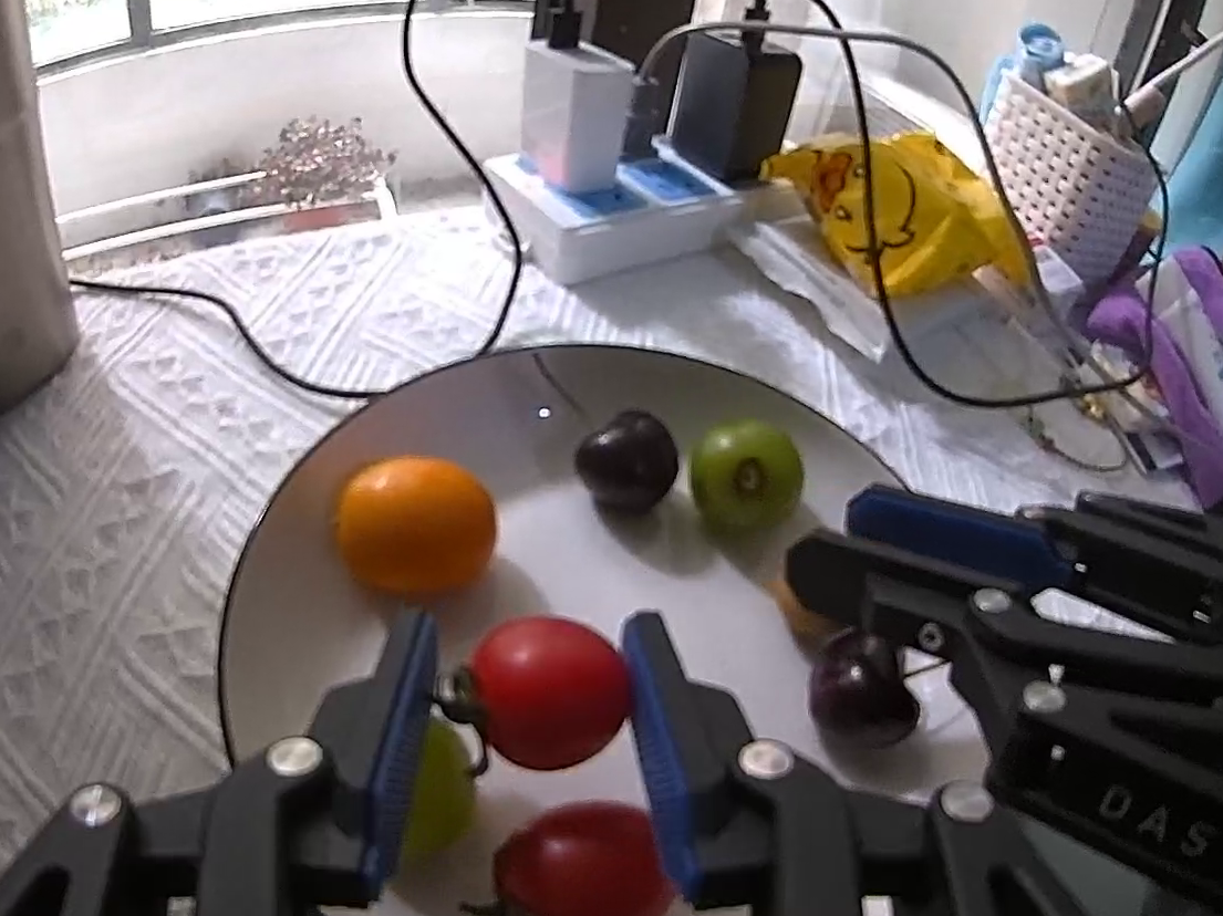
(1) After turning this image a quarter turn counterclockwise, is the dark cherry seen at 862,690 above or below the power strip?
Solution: above
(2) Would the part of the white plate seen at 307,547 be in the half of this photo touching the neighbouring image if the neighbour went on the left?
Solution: yes
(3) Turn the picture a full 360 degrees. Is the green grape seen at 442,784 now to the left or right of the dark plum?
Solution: left
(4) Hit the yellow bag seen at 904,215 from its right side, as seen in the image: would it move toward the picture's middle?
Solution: yes
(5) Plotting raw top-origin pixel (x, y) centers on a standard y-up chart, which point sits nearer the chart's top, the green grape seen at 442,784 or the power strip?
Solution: the green grape
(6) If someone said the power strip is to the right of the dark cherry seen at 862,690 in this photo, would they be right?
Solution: no
